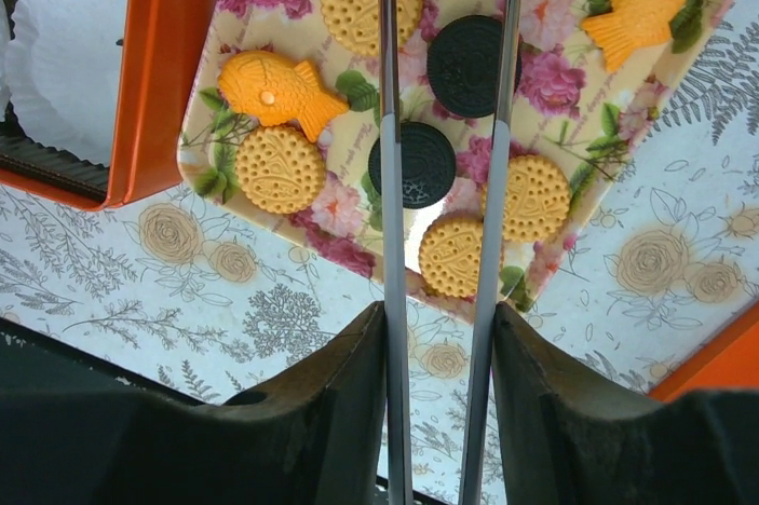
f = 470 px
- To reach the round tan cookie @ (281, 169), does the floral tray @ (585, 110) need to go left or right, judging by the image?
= left
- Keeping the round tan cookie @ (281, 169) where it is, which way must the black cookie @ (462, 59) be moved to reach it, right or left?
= left
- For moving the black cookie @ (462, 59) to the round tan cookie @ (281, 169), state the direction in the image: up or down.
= down
